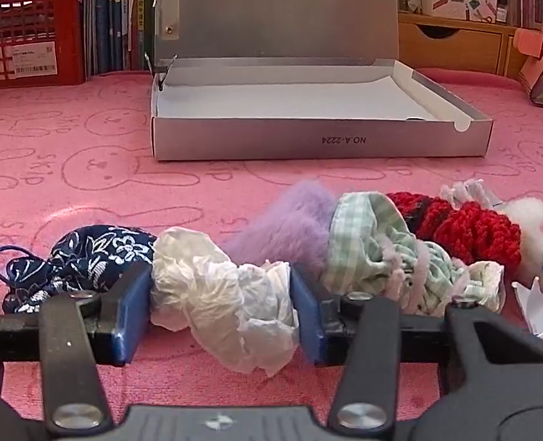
Which sits further from the lens, the spot at (169, 294) or the spot at (40, 78)? spot at (40, 78)
Find the real distance, not the image one, between the spot at (279, 397) and the spot at (44, 135). (in centimeters) Leave out the unit. 32.9
I want to know how far the spot at (279, 397) is from the camera. (in centimeters) Leave out the unit. 18.2
How far does the spot at (44, 135) lie from the point of view of this shot, in centimeters? Leave out the unit. 39.3
Report the depth value at the spot at (162, 125). (in centimeters) Leave out the unit. 34.1
The spot at (124, 20) vs the spot at (110, 265): is the first one nearer the camera? Yes or no? No
